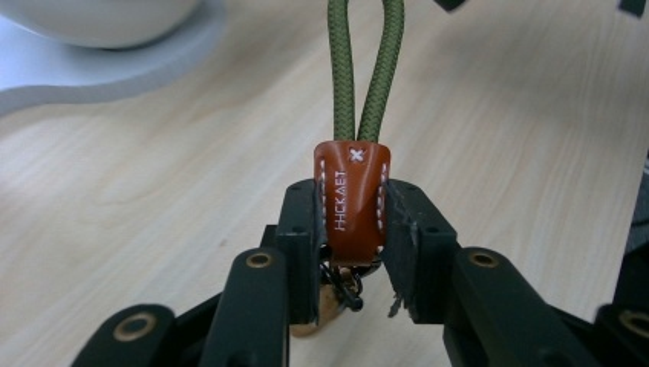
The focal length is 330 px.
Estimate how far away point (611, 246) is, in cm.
18.9
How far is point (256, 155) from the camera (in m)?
0.20
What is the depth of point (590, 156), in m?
0.22
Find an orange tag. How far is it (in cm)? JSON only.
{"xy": [352, 162], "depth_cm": 9.9}
